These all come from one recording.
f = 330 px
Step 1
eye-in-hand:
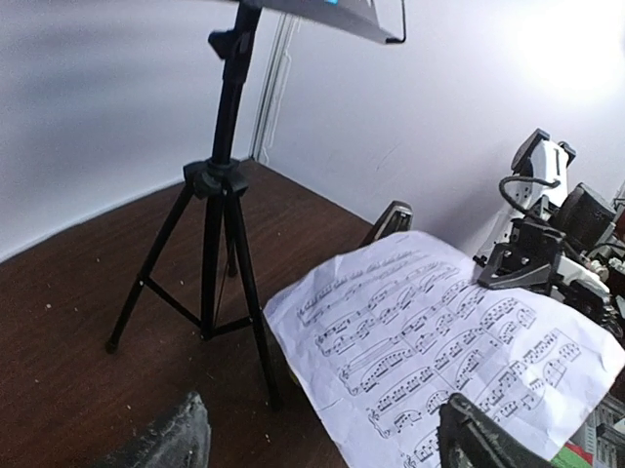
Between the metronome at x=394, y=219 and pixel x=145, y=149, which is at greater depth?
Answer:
pixel x=145, y=149
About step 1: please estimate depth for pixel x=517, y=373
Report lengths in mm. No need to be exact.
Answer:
183
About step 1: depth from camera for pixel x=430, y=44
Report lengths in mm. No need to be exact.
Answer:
687
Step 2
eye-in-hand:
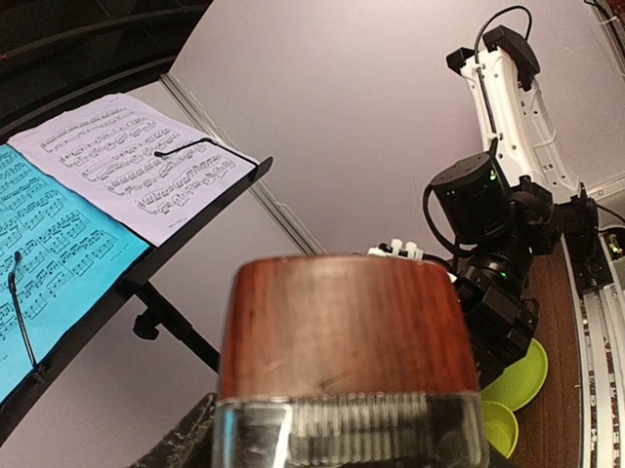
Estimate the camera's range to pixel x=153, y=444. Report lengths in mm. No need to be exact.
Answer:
578
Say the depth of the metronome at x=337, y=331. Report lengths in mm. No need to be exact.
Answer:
57
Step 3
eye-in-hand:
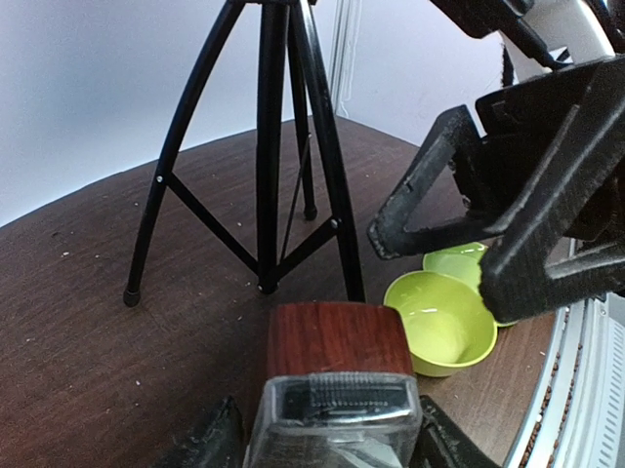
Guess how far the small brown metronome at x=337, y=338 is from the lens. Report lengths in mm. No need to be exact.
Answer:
79
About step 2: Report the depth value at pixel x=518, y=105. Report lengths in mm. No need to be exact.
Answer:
311
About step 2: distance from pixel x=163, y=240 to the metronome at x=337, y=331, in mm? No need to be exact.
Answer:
238
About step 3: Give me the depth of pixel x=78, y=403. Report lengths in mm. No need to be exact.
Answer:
216
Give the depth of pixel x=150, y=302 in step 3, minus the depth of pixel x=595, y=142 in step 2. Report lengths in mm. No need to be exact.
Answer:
-209
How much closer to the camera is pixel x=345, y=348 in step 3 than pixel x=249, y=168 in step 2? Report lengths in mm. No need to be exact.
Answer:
284
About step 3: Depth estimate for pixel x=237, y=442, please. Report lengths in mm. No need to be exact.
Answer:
81
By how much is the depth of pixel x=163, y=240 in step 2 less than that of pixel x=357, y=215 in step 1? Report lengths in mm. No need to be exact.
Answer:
672
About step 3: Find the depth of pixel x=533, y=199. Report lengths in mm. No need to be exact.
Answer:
60
